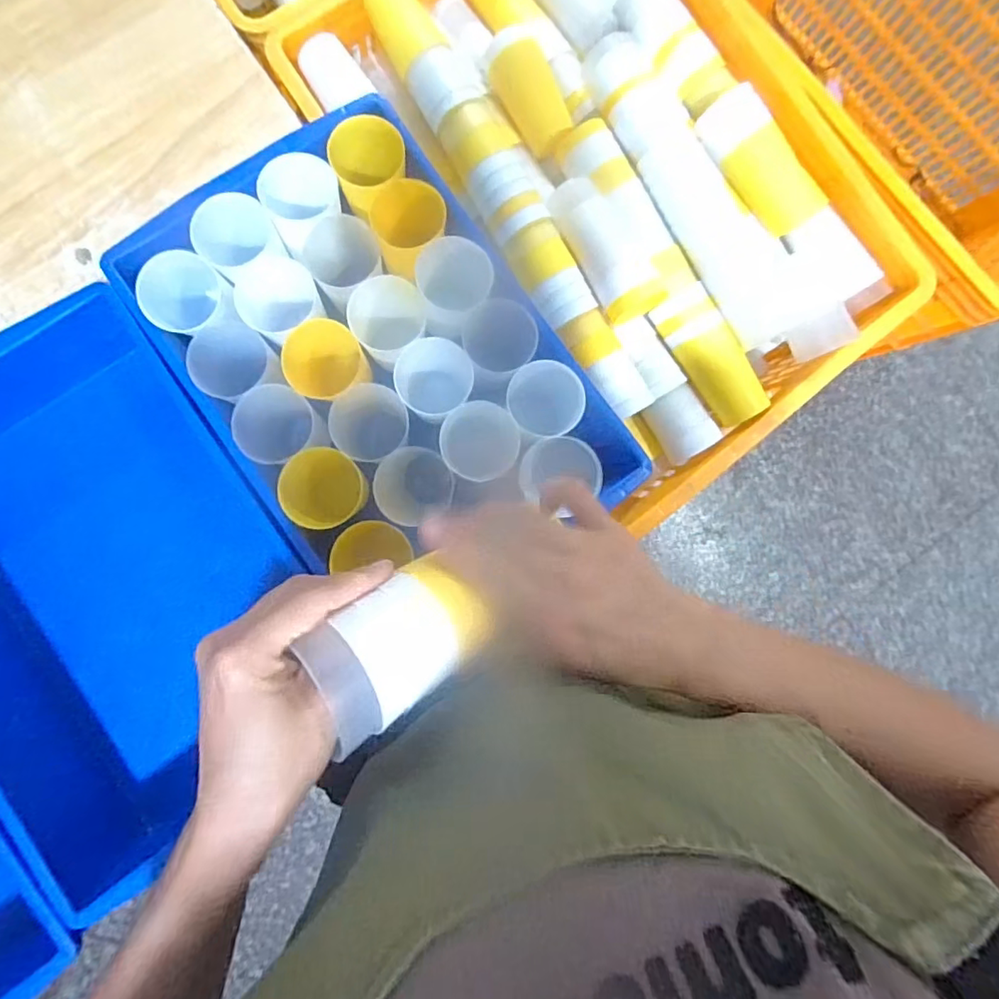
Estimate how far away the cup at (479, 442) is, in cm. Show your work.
Edges: (478, 400), (478, 484)
Actual size ~ 7.4 cm
Size in the image = 484 - 400 = 84 px
Focal length ~ 560 px
Distance from the camera = focal length * actual size / size in the image = 560 * 7.4 / 84 = 49.3 cm
